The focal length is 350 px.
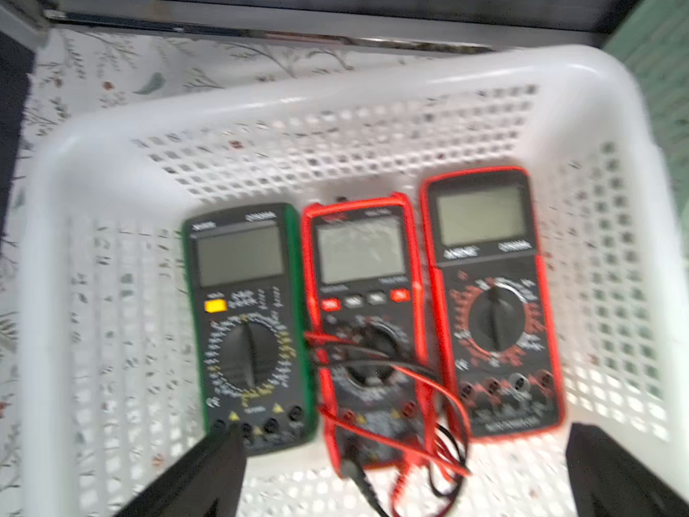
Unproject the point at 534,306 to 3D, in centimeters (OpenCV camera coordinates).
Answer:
(13.6, 3.2, 23.0)

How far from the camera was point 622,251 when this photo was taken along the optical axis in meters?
0.181

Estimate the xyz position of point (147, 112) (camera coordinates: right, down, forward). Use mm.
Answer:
(-109, -78, 214)

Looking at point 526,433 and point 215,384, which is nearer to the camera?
point 526,433

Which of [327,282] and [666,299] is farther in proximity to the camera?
[327,282]

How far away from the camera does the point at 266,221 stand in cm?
27.2

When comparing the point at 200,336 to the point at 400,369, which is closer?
the point at 400,369

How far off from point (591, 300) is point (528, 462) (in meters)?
0.134

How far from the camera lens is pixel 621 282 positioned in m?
0.185

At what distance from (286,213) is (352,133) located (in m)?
0.079

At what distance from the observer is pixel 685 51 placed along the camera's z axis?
0.178m

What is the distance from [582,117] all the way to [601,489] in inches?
7.84

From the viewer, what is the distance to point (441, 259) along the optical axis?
0.794 feet

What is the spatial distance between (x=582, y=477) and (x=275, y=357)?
8.33 inches

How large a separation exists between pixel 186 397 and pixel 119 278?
0.315 ft

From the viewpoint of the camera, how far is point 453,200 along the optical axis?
24.5 cm

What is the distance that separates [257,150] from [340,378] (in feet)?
0.496

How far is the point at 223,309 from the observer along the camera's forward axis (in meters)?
0.271

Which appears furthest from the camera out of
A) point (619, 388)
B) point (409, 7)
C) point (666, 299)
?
point (409, 7)

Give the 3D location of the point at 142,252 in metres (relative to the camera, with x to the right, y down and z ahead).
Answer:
(-0.136, -0.005, 0.265)

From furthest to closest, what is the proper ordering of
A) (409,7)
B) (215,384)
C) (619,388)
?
(409,7), (215,384), (619,388)

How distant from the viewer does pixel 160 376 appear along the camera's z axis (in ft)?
0.865

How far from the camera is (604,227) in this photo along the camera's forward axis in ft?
0.627
